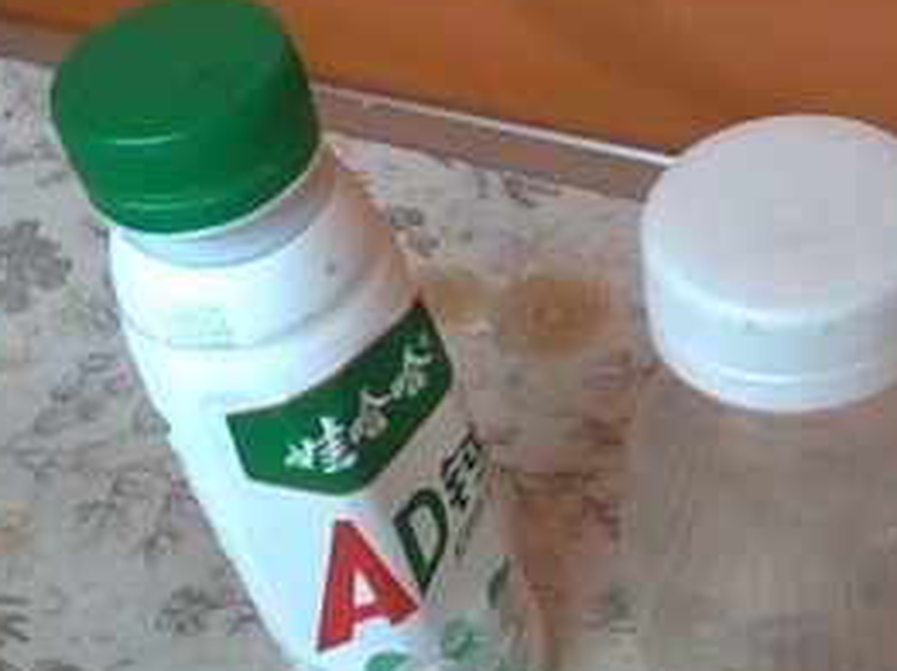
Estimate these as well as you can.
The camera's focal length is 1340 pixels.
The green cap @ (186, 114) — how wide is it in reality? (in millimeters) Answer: Approx. 38 millimeters.
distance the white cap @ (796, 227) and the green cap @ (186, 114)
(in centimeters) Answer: Approx. 9 centimeters.
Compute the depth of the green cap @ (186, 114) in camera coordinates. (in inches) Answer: Approx. 8 inches.
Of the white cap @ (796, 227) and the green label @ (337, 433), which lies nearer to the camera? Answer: The white cap.
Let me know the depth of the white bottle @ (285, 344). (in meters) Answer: Approx. 0.23 meters.
